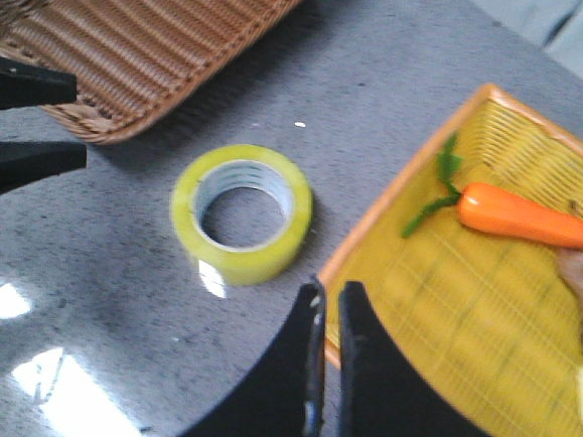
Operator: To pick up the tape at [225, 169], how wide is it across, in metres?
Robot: 0.111
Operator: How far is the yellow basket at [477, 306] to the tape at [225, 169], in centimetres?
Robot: 24.4
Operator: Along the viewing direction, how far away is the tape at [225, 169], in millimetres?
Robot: 414
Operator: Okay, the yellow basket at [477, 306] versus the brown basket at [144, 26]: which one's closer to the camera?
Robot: yellow basket
